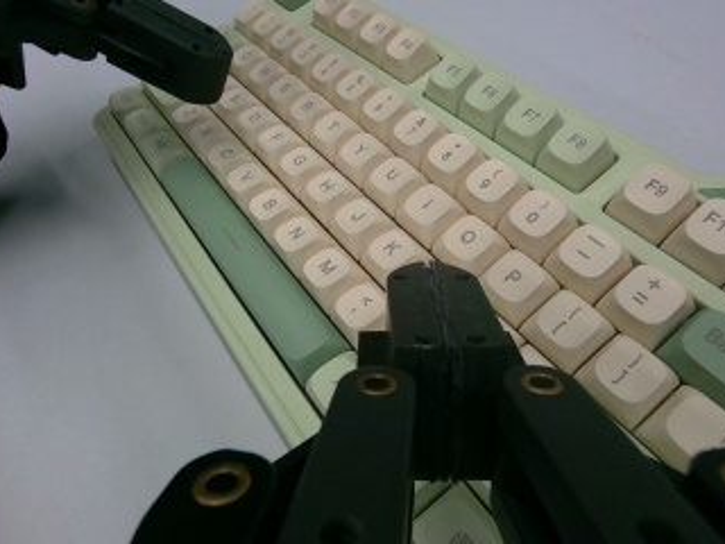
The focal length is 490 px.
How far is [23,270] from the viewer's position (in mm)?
231

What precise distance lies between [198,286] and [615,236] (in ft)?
0.45

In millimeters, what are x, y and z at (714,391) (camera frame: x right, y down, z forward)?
(81, 27, 108)

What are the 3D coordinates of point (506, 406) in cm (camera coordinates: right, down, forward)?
(2.0, 1.8, 6.6)

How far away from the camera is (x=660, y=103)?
201mm

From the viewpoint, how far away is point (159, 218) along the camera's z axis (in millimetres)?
197

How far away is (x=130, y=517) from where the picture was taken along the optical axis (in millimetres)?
156

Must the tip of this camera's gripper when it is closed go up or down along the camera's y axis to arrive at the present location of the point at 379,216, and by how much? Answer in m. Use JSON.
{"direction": "up", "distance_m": 0.025}

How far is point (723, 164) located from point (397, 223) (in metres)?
0.13

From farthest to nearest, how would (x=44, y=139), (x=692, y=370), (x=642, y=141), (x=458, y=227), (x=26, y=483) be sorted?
(x=44, y=139) → (x=642, y=141) → (x=26, y=483) → (x=458, y=227) → (x=692, y=370)

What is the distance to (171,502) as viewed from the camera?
5.4cm

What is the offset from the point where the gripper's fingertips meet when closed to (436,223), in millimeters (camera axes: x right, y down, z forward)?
(9, -22, 42)

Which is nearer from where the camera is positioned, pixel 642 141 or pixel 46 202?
pixel 642 141

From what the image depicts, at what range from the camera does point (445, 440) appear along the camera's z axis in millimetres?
76

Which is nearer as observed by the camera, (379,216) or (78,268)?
(379,216)

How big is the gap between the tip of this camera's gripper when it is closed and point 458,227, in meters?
0.05

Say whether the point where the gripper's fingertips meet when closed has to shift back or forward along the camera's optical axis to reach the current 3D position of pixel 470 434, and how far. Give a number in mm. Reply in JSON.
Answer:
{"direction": "back", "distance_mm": 37}

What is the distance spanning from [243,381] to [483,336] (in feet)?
0.39

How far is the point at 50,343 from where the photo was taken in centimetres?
20.3

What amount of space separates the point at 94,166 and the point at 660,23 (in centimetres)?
29.4

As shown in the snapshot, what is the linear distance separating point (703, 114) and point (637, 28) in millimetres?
66

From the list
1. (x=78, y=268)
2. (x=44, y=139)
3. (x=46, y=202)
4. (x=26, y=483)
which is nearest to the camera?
(x=26, y=483)

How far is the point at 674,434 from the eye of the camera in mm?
106

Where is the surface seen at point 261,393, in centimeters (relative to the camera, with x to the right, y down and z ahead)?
(-2.9, 3.6, 14.6)

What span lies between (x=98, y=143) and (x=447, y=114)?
200 mm

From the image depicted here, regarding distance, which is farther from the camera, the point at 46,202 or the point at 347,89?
the point at 46,202

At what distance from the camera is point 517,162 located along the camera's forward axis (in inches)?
6.38
